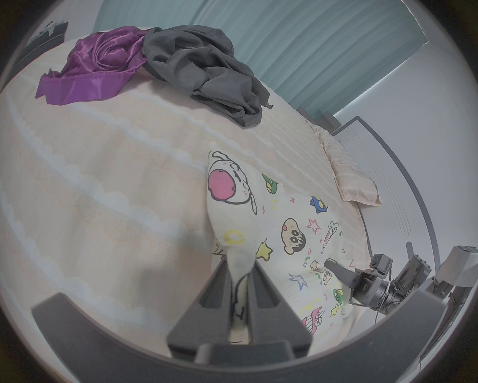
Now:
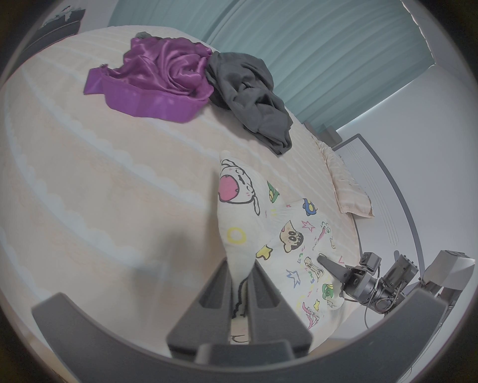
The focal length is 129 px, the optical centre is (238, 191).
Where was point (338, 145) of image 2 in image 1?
[337, 130]
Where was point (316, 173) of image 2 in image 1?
[308, 155]
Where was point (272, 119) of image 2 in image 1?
[222, 78]
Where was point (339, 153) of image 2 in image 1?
[338, 138]
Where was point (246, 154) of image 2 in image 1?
[180, 121]
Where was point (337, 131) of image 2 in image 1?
[334, 116]
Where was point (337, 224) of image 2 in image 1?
[339, 214]
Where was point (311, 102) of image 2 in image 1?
[303, 87]
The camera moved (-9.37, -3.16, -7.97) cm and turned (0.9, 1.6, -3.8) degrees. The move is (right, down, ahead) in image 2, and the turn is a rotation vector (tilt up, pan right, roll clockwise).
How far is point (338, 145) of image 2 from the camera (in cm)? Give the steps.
Match in image 1: (337, 130)
Lens distortion: too large to triangulate
Depth ~ 117.1 cm
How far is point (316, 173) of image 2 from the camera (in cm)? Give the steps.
Match in image 1: (308, 155)
Lens distortion: too large to triangulate
Depth ~ 52.5 cm
